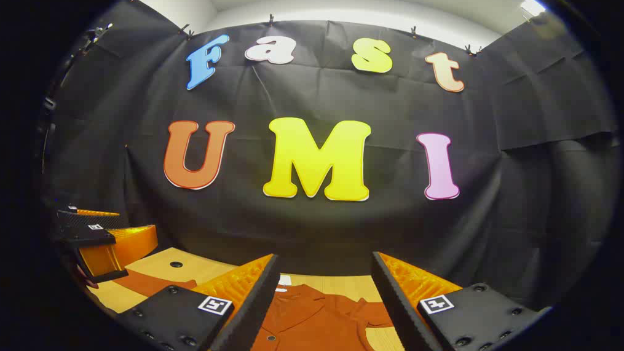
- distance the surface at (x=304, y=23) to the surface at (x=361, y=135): 783 mm
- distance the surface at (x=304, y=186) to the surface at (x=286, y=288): 414 mm
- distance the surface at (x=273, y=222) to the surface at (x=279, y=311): 346 mm
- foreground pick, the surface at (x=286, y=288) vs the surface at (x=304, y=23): the surface at (x=286, y=288)
